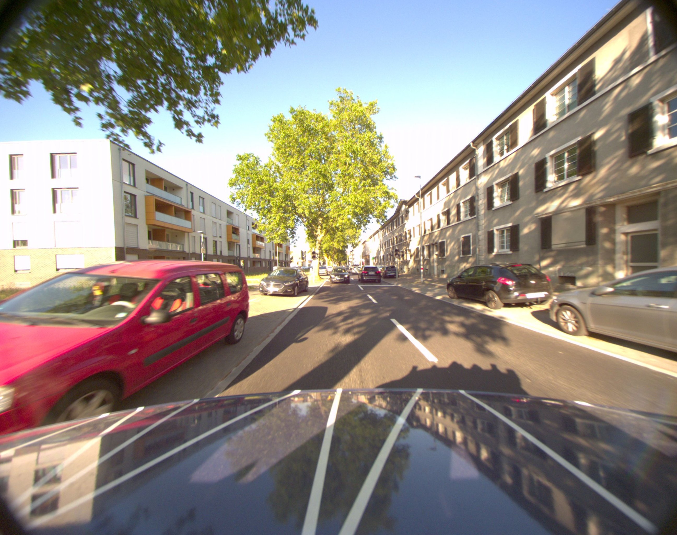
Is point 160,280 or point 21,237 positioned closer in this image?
point 160,280

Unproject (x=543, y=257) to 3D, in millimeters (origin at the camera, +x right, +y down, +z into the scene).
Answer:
(9646, -611, 11269)

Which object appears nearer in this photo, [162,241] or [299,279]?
[299,279]

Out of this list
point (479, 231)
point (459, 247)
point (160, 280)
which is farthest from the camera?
point (459, 247)

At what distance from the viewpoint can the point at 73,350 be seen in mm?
2109

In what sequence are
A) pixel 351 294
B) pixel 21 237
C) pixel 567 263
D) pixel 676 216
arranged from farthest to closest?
pixel 21 237
pixel 351 294
pixel 567 263
pixel 676 216

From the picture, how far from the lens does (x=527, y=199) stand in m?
12.3

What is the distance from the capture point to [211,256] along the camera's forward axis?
3642 cm

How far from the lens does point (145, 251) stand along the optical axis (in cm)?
2418

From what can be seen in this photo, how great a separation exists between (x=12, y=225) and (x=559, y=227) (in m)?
39.8

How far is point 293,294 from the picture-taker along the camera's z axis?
11.8 meters

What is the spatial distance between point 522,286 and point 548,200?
681 centimetres

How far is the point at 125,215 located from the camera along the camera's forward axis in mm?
22156

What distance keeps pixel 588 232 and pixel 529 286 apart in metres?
4.79

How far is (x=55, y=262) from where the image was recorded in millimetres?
20939

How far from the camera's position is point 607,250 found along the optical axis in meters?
8.70

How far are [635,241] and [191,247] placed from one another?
3804 centimetres

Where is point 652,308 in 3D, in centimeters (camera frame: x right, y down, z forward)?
(470, 57, 357)

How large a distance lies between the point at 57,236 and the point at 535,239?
117ft

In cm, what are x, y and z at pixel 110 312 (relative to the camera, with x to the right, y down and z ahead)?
(-325, 61, 337)

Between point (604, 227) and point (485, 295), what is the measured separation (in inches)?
211

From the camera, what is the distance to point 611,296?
13.7 feet

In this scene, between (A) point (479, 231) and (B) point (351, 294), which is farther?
(A) point (479, 231)
